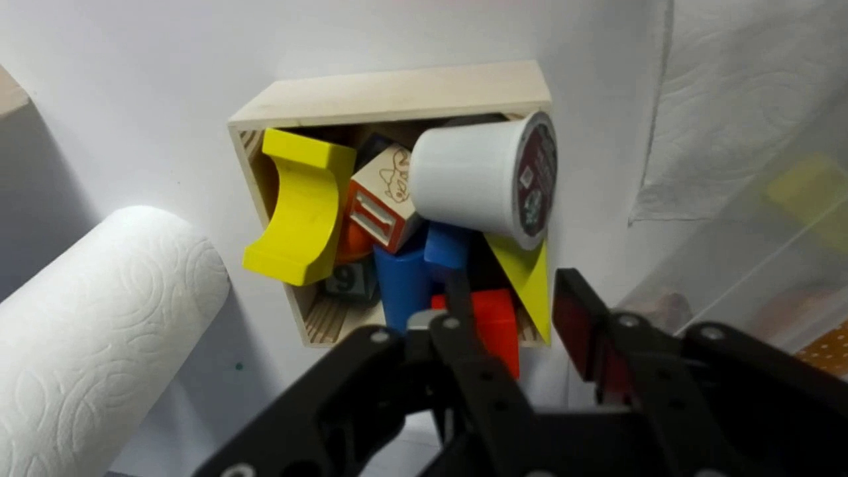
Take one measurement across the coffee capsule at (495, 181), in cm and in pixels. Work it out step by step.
True span: about 5.5 cm
Edge pixels: (409, 181), (554, 181)
Span in pixels = 554 - 409 = 145 px
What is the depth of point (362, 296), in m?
0.276
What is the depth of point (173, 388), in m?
0.403
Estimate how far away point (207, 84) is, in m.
0.252
